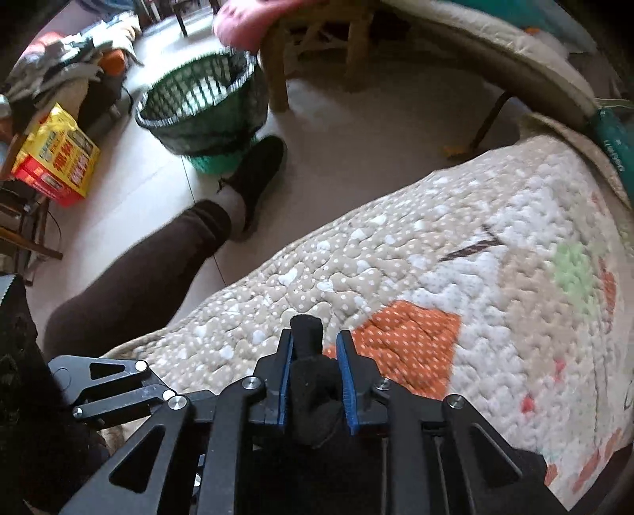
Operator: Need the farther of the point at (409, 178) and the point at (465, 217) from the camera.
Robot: the point at (409, 178)
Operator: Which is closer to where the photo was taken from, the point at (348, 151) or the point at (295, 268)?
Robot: the point at (295, 268)
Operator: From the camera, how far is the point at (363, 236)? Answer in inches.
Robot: 7.5 in
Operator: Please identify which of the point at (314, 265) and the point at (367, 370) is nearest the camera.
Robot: the point at (367, 370)
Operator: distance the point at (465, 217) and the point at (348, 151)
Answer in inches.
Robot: 17.7 in
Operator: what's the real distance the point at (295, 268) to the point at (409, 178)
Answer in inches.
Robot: 17.9 in
